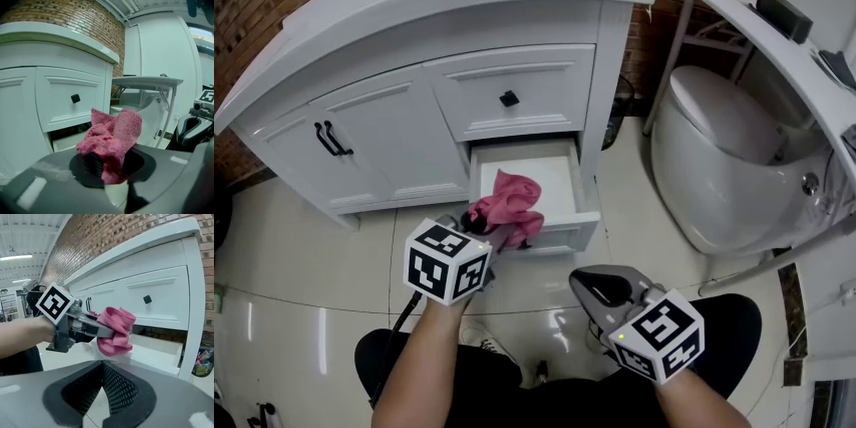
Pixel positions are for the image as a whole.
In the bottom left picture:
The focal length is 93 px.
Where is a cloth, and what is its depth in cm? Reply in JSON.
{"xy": [115, 329], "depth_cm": 20.9}
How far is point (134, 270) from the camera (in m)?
0.37
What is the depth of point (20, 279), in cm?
384.7
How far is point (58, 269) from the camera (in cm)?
217.3
